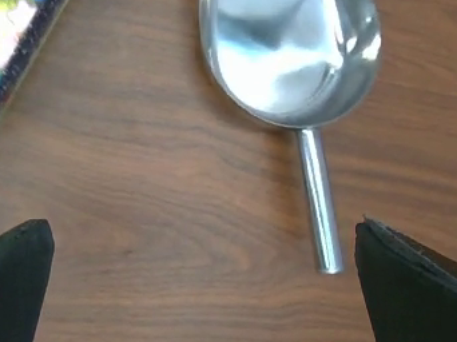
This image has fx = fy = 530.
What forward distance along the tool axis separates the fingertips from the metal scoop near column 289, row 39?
21.2 cm.
